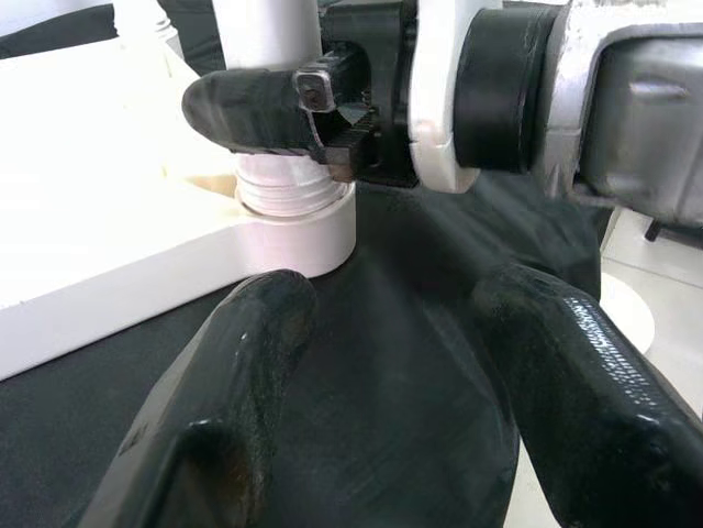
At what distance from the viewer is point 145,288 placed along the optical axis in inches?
7.46

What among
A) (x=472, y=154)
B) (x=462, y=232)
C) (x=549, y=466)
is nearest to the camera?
(x=549, y=466)

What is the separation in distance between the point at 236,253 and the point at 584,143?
0.482 feet

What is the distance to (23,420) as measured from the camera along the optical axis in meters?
0.172

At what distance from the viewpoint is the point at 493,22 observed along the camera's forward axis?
0.112m

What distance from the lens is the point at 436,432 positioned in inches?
6.68

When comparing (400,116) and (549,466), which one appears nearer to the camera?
(549,466)

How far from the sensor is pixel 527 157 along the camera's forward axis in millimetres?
118

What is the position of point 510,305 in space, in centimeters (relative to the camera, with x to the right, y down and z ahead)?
(2.9, 0.8, 8.4)

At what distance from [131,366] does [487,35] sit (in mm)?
178

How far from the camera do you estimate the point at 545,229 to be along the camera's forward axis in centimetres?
24.9

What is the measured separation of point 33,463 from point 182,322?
0.235ft

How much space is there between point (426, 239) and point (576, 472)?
187 millimetres

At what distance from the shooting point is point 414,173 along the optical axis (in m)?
0.131

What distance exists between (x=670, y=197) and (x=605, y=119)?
25mm

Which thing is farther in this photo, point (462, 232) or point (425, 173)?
point (462, 232)

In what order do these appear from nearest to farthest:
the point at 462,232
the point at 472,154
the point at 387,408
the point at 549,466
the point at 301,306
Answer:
the point at 549,466
the point at 301,306
the point at 472,154
the point at 387,408
the point at 462,232

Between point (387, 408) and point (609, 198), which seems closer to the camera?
point (609, 198)

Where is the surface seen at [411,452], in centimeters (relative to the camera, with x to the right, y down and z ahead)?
(2.1, 7.0, 16.4)

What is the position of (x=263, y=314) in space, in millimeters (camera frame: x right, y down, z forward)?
(-16, 9, 77)

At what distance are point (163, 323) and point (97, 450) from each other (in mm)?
57

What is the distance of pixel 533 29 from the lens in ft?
0.355

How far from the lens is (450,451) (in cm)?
16.5
